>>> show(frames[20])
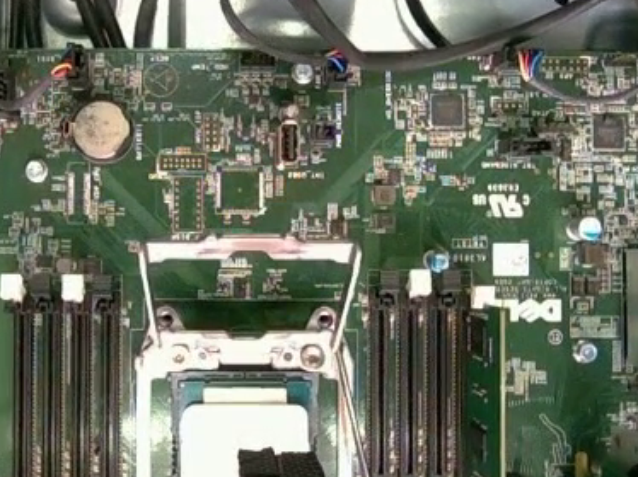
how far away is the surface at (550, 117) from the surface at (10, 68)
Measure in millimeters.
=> ~194 mm
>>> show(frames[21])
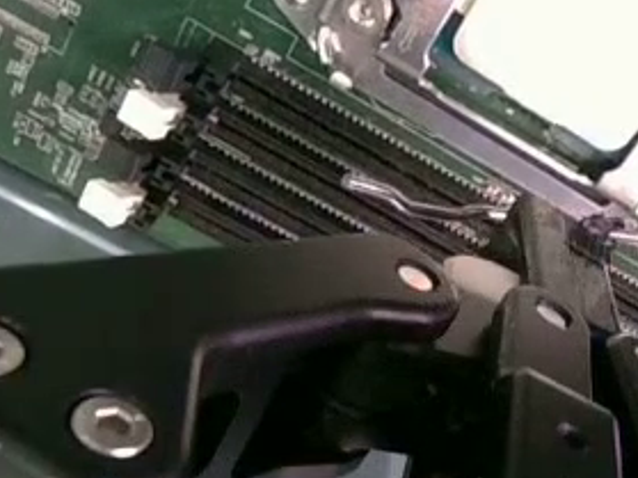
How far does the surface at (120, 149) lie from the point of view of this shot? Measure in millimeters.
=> ~175 mm
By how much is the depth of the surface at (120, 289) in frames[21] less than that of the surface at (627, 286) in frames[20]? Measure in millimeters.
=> 164 mm
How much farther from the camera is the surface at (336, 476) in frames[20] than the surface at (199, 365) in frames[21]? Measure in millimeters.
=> 158 mm
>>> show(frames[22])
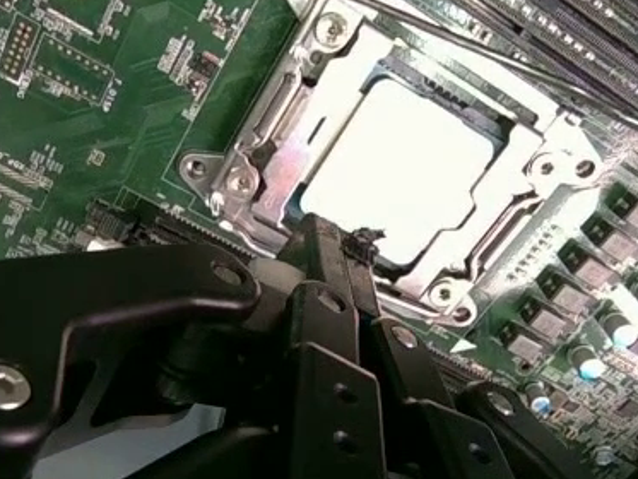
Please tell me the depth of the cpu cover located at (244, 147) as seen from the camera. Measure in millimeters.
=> ~185 mm
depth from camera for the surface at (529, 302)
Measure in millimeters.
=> ~216 mm
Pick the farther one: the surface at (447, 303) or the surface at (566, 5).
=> the surface at (447, 303)
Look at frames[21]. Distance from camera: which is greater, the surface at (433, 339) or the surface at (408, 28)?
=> the surface at (408, 28)
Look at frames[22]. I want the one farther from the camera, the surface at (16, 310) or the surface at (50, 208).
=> the surface at (50, 208)
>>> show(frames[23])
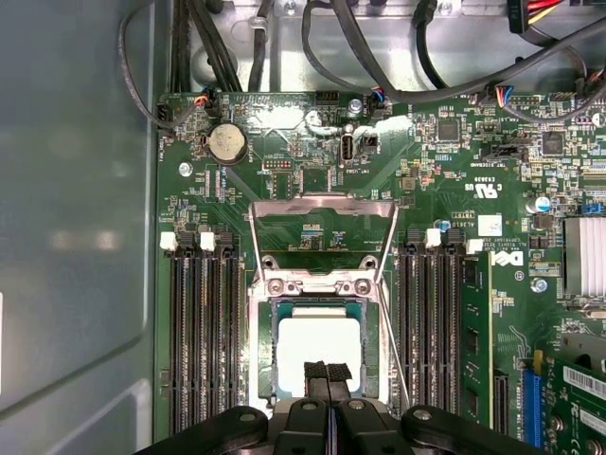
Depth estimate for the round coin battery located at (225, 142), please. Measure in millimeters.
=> ~204 mm
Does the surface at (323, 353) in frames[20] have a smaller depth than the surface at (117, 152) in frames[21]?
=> no
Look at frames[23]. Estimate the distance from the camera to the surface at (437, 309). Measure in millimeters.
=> ~202 mm
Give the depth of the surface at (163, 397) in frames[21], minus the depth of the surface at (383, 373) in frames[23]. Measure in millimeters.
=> -124 mm
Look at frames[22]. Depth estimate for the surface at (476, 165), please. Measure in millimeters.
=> ~187 mm
